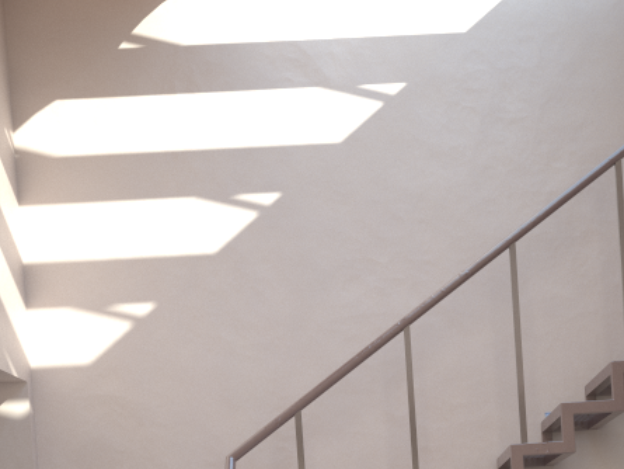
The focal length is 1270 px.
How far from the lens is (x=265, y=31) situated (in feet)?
24.7

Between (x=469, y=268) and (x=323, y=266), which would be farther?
(x=323, y=266)

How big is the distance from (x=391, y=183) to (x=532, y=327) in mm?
1093

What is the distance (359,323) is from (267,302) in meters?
0.51

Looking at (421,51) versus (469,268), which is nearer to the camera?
(469,268)

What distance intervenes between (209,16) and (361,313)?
178 cm

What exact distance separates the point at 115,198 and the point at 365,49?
158 centimetres

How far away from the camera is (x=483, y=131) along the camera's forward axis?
7315mm

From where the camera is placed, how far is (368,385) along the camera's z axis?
702 cm

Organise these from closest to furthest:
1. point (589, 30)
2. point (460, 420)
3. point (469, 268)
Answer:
point (469, 268) < point (460, 420) < point (589, 30)

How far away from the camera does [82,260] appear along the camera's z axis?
7292 mm

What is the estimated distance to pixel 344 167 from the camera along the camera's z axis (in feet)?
24.0

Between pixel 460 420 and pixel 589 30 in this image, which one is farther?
pixel 589 30

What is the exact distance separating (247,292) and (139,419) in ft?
2.97

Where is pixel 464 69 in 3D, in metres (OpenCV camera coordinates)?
(0.84, -0.87, 7.40)

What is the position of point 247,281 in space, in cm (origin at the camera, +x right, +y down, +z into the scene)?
(-35, 26, 721)

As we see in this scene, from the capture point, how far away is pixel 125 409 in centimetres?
708

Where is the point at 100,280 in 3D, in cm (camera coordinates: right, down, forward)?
(-114, 26, 726)

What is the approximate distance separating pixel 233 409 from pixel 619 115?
2656mm

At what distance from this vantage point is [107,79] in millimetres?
7520

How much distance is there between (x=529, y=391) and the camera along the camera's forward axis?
696 centimetres

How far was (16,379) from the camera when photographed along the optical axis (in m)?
6.98

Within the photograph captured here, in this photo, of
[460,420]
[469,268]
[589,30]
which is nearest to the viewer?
[469,268]
